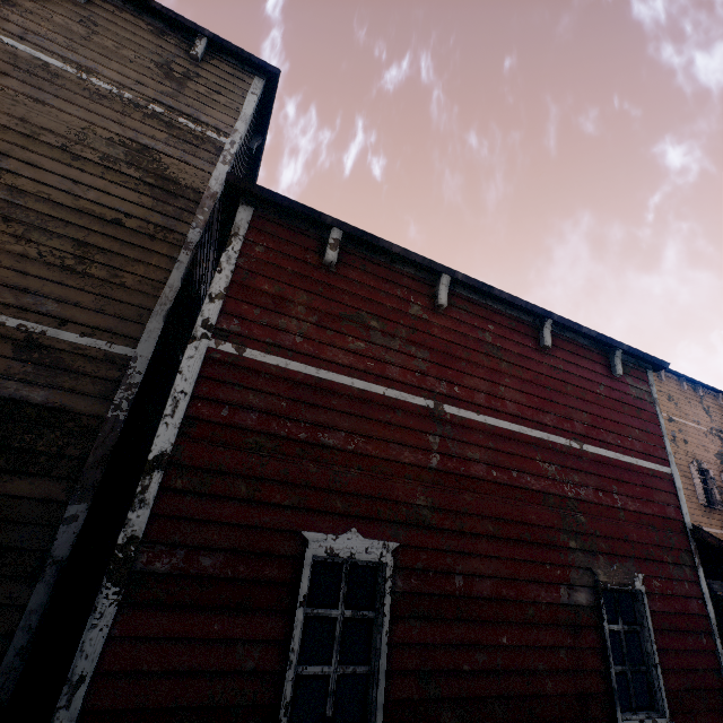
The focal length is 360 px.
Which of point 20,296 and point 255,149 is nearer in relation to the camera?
point 20,296

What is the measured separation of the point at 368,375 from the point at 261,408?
1.37 m

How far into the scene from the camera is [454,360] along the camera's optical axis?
5164mm

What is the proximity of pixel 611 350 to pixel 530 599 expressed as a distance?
15.6 ft

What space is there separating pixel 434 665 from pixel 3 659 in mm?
3799

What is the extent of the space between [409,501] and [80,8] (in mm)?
8993

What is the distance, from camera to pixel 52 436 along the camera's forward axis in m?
3.71

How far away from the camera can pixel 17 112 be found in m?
4.76

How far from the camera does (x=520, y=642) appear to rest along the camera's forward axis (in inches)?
159

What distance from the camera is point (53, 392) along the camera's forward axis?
3.86 metres

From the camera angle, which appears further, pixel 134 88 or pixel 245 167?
pixel 245 167

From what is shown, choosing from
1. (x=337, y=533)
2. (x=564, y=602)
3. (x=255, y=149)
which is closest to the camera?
(x=337, y=533)

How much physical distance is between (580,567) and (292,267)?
5431 mm

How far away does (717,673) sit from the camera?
5102 mm

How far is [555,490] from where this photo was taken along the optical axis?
5.05 meters

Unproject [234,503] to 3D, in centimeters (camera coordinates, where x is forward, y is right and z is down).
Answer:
(338, -119, 132)

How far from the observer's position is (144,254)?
4789 mm

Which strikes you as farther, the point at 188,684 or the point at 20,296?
the point at 20,296

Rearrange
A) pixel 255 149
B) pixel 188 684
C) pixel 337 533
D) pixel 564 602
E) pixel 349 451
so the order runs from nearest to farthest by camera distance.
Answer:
pixel 188 684, pixel 337 533, pixel 349 451, pixel 564 602, pixel 255 149

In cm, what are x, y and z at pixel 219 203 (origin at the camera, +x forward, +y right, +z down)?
(621, -244, -271)

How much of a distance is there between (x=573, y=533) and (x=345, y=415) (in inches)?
142

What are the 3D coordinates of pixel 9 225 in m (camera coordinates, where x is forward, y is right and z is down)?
(4.25, -4.14, -1.60)

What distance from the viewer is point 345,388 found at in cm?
428
